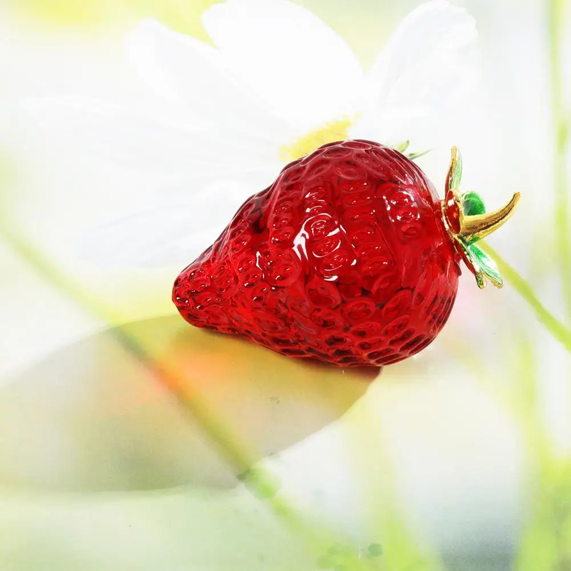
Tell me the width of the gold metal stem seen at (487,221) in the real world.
0.3 centimeters
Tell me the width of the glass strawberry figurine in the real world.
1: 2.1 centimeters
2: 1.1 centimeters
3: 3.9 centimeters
3
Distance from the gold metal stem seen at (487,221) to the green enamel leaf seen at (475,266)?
0.9 centimeters
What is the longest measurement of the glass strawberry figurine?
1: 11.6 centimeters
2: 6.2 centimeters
2
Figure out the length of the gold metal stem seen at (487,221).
1.2 centimeters
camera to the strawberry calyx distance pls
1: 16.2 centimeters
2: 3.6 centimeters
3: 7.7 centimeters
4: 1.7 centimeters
1
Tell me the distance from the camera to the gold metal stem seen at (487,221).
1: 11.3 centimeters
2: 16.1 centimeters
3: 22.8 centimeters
2
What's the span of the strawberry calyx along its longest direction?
2.6 centimeters
